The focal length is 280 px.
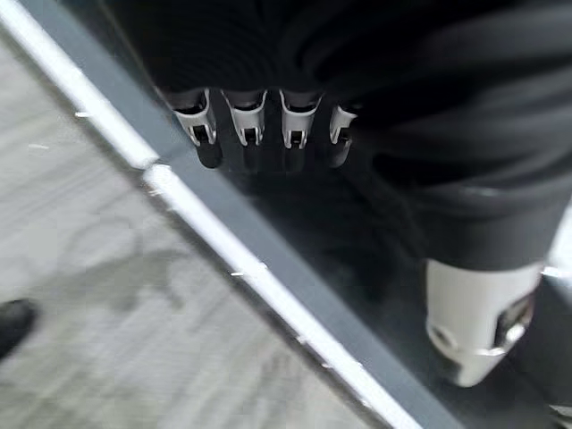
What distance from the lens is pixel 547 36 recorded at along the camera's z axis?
1.33 inches

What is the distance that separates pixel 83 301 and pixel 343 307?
46.8cm

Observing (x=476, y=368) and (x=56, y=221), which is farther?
(x=56, y=221)

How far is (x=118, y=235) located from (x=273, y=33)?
1.961ft

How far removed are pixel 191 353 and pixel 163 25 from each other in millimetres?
571

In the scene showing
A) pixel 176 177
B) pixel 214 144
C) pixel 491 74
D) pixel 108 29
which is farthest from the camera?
pixel 108 29

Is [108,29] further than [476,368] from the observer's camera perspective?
Yes

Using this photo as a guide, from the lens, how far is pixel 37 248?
1.619 feet

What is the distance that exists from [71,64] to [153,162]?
0.711ft

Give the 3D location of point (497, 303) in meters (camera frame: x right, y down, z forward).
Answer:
(0.050, 0.018, 0.068)

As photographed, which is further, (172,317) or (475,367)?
(172,317)

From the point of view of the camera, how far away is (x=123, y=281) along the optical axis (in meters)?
0.530

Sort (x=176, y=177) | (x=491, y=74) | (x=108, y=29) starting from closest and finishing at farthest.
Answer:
(x=491, y=74) < (x=176, y=177) < (x=108, y=29)

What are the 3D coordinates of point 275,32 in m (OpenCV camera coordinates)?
(-0.003, -0.044, 0.062)

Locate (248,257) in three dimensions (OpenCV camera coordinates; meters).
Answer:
(-0.073, 0.046, 0.480)

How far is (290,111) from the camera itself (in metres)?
0.141

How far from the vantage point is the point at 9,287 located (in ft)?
1.508

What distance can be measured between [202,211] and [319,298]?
259 mm

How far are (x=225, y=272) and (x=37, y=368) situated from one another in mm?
337

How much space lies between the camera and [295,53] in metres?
0.065

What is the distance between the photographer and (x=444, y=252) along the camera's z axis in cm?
6.0

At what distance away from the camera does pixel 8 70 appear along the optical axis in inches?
22.60

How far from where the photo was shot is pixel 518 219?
5.0cm
